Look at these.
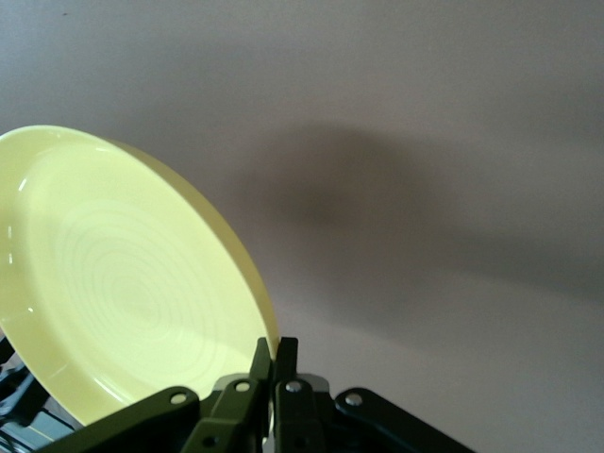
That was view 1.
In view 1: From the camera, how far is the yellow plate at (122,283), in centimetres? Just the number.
19.3

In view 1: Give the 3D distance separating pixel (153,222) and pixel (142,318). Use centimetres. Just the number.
6.4

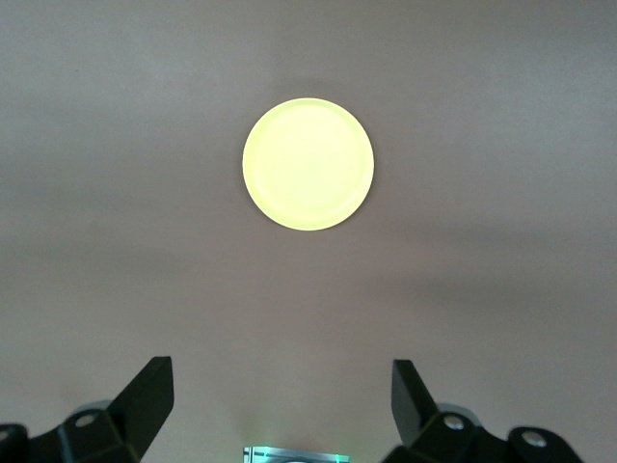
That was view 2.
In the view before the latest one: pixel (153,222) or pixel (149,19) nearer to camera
pixel (153,222)

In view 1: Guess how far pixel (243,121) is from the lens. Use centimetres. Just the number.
30.5

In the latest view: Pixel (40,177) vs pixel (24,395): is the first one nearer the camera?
Yes.

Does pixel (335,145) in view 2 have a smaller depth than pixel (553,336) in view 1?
No.

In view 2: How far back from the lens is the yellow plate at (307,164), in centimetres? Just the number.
54.2

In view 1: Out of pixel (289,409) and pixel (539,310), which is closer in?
pixel (289,409)

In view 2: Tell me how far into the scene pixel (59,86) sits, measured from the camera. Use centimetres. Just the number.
53.1

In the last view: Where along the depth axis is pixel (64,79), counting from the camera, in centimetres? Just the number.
52.8

